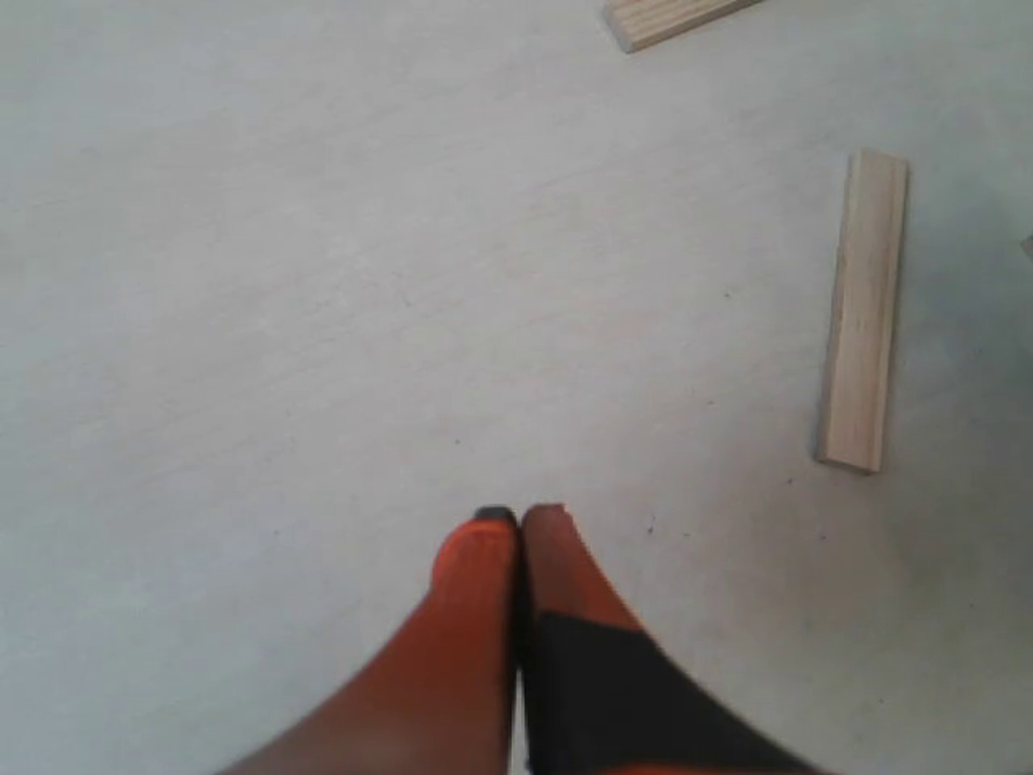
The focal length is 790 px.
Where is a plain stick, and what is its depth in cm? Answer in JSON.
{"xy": [859, 309], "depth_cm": 24.5}
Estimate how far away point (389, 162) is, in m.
0.245
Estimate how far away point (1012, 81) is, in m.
0.289
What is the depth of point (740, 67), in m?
0.272
